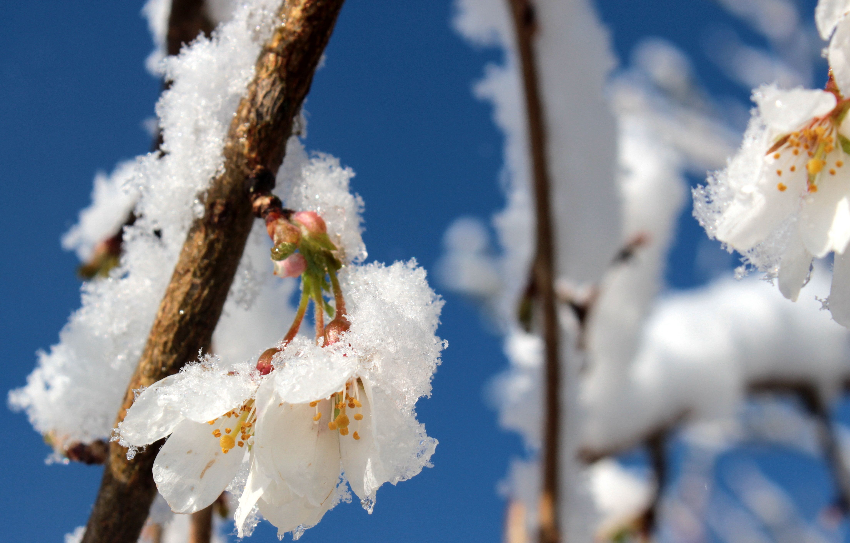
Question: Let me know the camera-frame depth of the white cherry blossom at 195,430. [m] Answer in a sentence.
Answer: From where the picture was taken, the white cherry blossom at 195,430 is about 0.094 m away.

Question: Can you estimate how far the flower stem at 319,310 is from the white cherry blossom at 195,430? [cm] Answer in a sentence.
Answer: The 3D distance between the white cherry blossom at 195,430 and the flower stem at 319,310 comes to 2.0 cm.

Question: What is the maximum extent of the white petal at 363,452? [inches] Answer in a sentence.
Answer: Measured along its longest side, the white petal at 363,452 is about 0.6 in.

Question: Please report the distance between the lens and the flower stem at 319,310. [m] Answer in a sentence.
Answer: From where the picture was taken, the flower stem at 319,310 is about 0.094 m away.

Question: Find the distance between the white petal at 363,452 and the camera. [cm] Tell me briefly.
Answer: The depth of the white petal at 363,452 is 9.2 cm.

